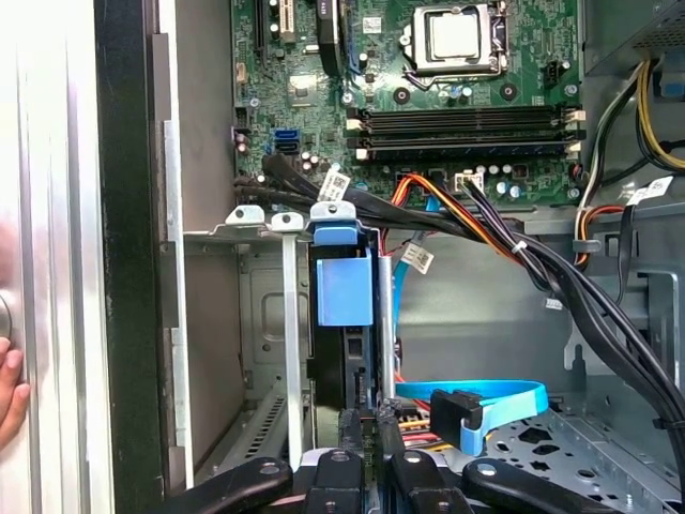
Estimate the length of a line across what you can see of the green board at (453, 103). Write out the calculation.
Actual span ~ 24.2 cm
Endpoints: (236, 103), (579, 103)
Span in pixels = 579 - 236 = 343 px
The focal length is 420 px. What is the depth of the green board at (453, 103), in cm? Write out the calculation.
Distance = focal length * actual span / span in pixels = 420 * 24.2 / 343 = 29.6 cm
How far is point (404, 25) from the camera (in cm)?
30.0
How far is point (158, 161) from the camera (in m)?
0.153
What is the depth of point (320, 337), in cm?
17.0
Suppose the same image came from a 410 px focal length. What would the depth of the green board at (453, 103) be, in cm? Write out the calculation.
Distance = focal length * actual span / span in pixels = 410 * 24.2 / 343 = 28.9 cm
